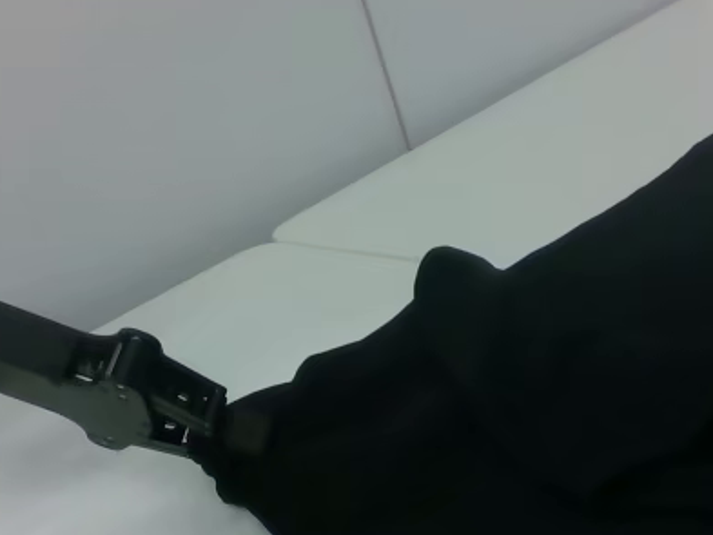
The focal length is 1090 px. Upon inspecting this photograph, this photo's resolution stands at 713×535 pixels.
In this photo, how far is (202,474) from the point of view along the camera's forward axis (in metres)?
0.527

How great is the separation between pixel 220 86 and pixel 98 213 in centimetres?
14.2

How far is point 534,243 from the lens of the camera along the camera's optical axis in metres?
0.659

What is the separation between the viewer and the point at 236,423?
0.514 metres

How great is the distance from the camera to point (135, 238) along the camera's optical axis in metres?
0.863

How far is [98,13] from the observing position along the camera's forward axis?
0.825 m

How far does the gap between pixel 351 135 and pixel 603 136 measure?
9.10 inches

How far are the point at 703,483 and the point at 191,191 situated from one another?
571 mm

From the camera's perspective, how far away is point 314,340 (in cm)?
63.8

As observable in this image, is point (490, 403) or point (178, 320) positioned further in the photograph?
point (178, 320)

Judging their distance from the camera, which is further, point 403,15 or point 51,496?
point 403,15

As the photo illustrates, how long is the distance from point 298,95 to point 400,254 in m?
0.250

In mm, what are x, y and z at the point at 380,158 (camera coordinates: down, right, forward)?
(-95, 20, 974)

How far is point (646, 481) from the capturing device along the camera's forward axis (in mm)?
402

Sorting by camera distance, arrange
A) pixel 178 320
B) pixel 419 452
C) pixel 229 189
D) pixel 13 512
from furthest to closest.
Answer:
pixel 229 189, pixel 178 320, pixel 13 512, pixel 419 452

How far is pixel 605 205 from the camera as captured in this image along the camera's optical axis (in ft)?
2.229

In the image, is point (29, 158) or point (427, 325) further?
point (29, 158)

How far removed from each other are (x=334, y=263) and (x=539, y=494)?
1.180 ft

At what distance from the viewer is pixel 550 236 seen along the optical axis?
66.4 centimetres

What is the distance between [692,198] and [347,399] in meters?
0.239

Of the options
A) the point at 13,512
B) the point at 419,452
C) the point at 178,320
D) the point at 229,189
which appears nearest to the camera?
the point at 419,452

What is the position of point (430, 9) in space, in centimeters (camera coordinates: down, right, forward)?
(-22.3, 6.4, 97.6)

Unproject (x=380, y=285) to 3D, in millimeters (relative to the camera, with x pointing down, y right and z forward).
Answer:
(11, 15, 687)
